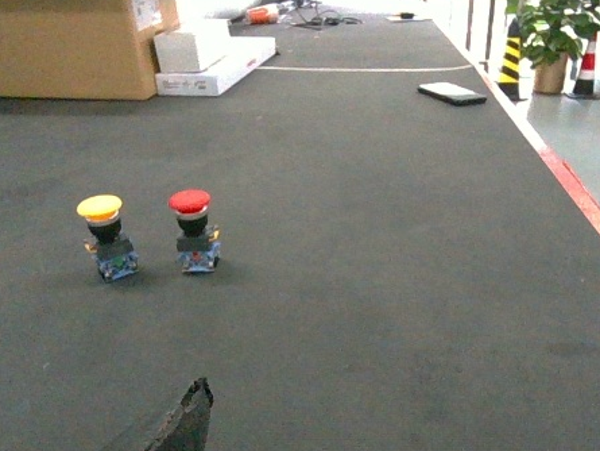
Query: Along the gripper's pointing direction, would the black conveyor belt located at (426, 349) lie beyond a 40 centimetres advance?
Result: No.
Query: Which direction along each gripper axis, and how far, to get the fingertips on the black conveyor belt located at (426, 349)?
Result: 3.0 centimetres to the right, 21.7 centimetres down and 28.7 centimetres forward.
